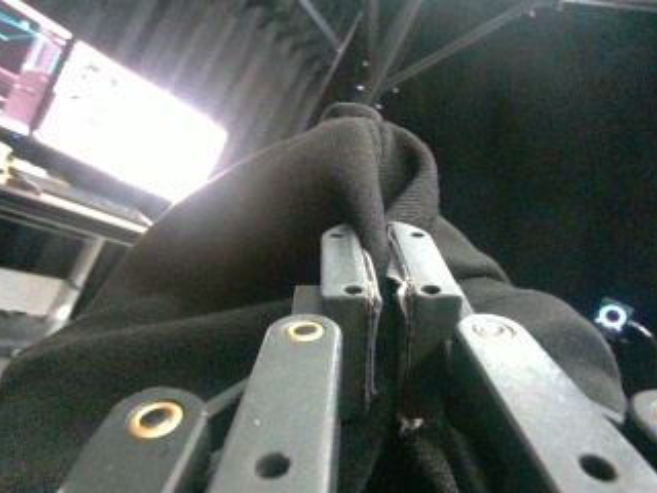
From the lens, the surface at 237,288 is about 14.5 centimeters away.
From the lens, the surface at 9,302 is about 147.1 centimeters away.
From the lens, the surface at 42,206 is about 100.5 centimeters away.
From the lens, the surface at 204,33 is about 168.2 centimeters away.
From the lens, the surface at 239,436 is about 5.4 centimeters away.
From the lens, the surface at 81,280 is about 152.2 centimeters away.
